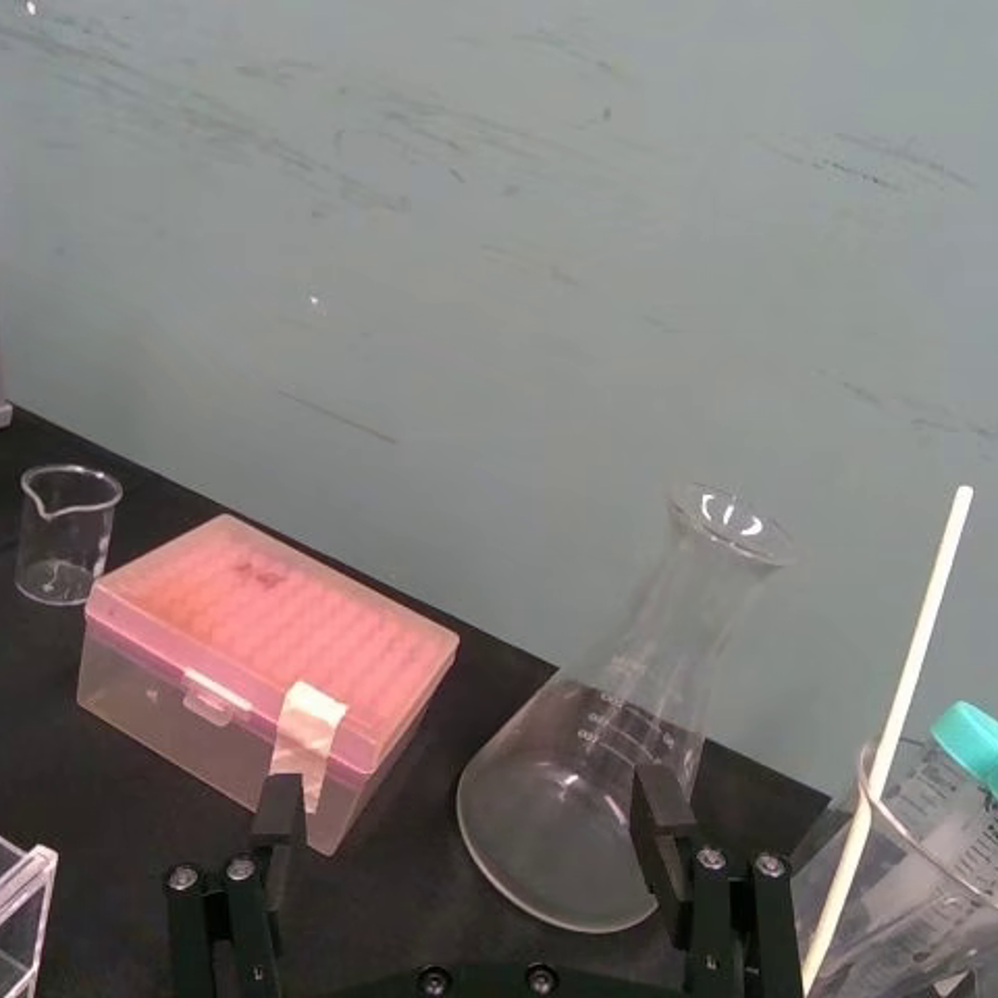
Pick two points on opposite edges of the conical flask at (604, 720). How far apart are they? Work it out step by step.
Real size ≈ 15.5 cm
Endpoints: (531, 916), (691, 489)
Size in the image = sqrt((691 - 531)^2 + (916 - 489)^2) = 456 px
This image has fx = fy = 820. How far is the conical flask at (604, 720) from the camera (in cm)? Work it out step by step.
Distance = focal length * real size / size in the image = 820 * 15.5 / 456 = 27.9 cm
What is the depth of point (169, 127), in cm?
67.6
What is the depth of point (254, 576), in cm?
31.9
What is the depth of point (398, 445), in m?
0.70
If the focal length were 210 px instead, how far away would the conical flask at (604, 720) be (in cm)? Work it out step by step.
Distance = focal length * real size / size in the image = 210 * 15.5 / 456 = 7.1 cm
